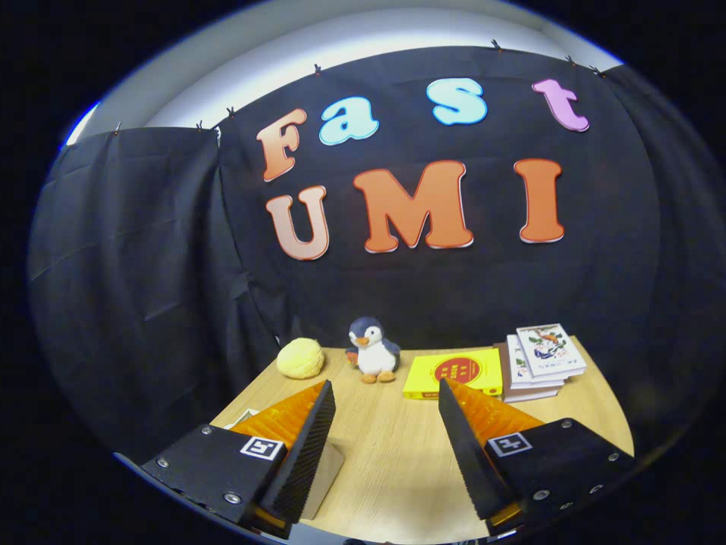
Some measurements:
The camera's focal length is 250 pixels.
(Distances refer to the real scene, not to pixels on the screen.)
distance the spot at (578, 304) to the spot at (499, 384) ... 465 millimeters.
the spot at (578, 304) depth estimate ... 600 millimeters.
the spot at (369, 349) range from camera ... 708 millimeters.
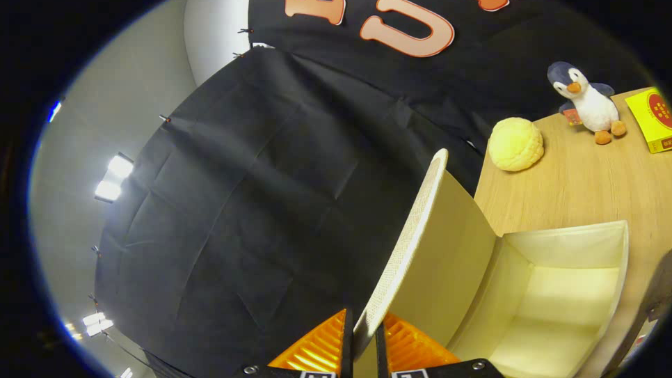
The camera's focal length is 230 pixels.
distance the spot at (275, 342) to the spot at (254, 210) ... 696 millimeters.
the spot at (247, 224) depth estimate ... 899 millimeters.
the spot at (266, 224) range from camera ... 911 millimeters.
